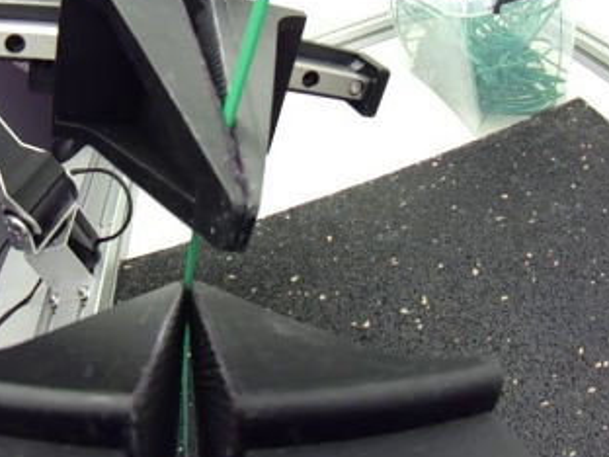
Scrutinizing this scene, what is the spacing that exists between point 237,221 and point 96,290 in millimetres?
409

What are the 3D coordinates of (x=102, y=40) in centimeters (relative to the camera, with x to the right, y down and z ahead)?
(-5.2, -5.0, 10.1)

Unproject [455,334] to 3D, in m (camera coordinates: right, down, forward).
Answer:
(0.118, 0.082, 0.321)

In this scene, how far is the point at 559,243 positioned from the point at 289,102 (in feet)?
1.478

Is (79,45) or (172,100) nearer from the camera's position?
(172,100)

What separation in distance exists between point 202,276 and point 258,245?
0.212 ft

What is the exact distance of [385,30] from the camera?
71.9 cm

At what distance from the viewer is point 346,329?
352 millimetres

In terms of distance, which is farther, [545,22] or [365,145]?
[365,145]

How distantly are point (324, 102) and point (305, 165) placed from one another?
0.147m

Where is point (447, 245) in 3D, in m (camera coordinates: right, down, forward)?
(0.128, 0.017, 0.381)

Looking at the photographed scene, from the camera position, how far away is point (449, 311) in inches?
13.23

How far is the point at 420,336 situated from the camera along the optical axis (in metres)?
0.329

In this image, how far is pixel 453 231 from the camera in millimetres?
389

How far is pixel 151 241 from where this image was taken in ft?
1.664

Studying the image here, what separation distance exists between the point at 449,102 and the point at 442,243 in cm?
22.5

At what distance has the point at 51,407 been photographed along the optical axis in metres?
0.034

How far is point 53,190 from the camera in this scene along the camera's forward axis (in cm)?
36.5

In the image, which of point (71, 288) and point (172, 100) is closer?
point (172, 100)

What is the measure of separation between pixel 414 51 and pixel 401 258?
32.9 centimetres

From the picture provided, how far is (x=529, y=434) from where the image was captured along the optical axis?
9.79 inches

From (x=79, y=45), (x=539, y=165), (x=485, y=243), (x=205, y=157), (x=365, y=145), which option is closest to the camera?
(x=205, y=157)

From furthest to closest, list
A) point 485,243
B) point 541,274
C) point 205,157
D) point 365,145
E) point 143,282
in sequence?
point 365,145, point 143,282, point 485,243, point 541,274, point 205,157
